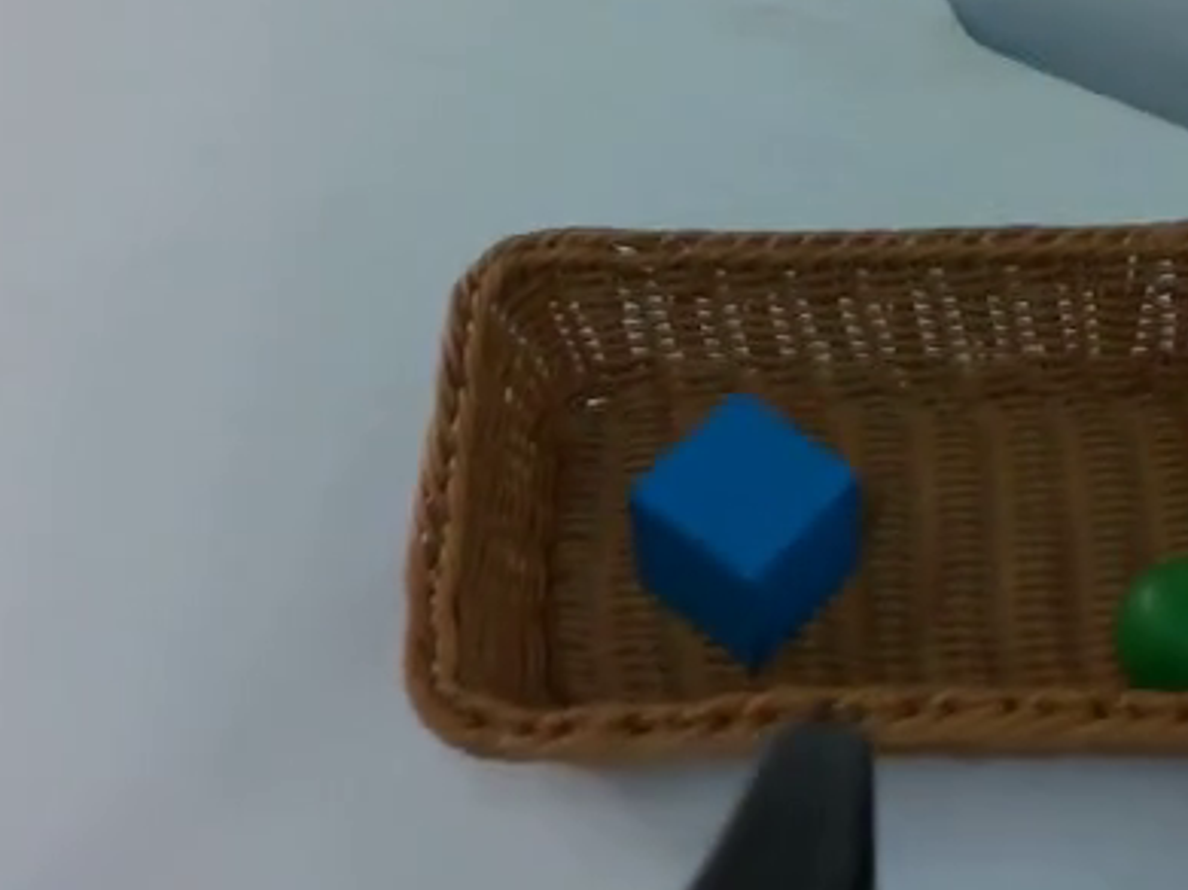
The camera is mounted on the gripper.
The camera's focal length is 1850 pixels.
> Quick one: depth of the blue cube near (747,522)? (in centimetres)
53.4 centimetres
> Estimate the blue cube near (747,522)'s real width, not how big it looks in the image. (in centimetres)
7.2 centimetres
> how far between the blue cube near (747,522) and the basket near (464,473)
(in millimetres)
90 millimetres
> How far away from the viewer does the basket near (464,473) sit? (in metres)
0.557 metres
